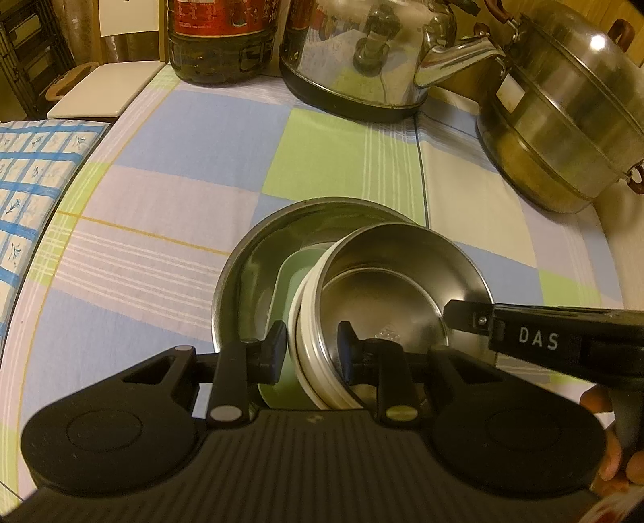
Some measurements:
For this image, is the spot at <380, 139> less than 70 cm away from the camera?
Yes
Which sits further from the lens, the spot at <126, 241> or the spot at <451, 340>?
The spot at <126, 241>
Compute the depth of the spot at <461, 106> in camera coordinates.
About 44.9 cm
Identify the one closer to the camera: the spot at <295, 489> or the spot at <113, 86>.
The spot at <295, 489>
Please report the distance between the lens and the spot at <343, 235>.
About 25.2 cm
